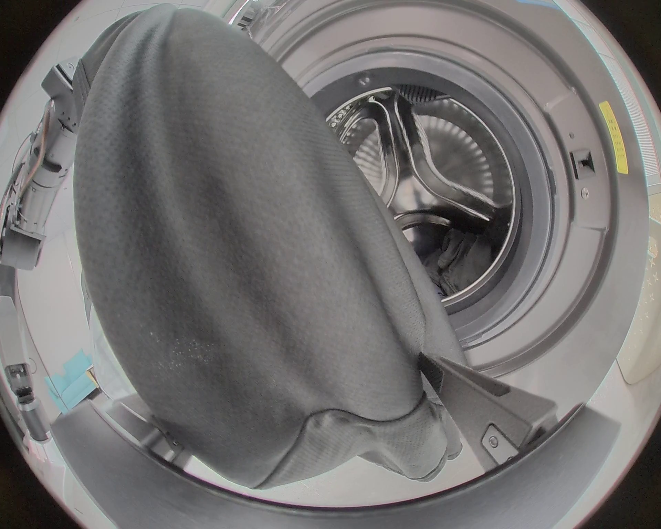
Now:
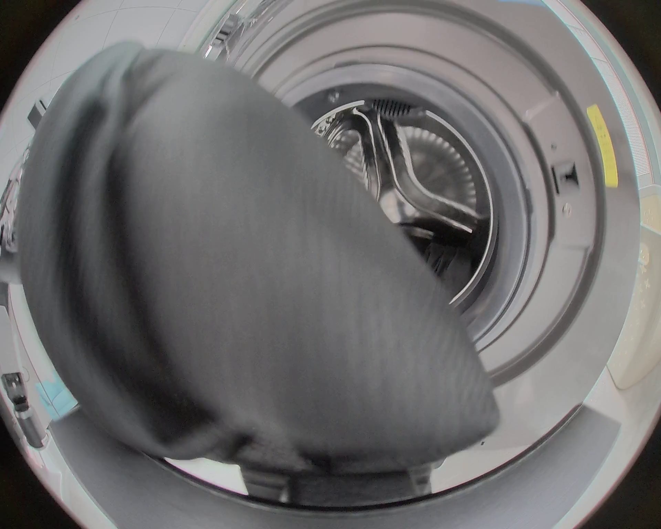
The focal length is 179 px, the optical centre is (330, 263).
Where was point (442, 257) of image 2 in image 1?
[462, 243]
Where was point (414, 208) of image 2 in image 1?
[432, 196]
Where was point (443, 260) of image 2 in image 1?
[464, 245]
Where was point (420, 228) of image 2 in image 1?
[436, 215]
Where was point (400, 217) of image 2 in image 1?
[416, 205]
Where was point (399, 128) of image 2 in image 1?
[416, 117]
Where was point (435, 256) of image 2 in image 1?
[456, 241]
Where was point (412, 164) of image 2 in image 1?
[431, 152]
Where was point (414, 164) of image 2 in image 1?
[432, 152]
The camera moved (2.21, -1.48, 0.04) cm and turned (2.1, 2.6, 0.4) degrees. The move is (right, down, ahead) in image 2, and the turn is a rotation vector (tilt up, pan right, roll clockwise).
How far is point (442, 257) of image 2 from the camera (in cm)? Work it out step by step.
In image 1: (462, 243)
Lens distortion: too large to triangulate
Depth by eye ≈ 26.2 cm
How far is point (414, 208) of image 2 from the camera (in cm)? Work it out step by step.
In image 1: (432, 196)
Lens distortion: too large to triangulate
Depth by eye ≈ 36.1 cm
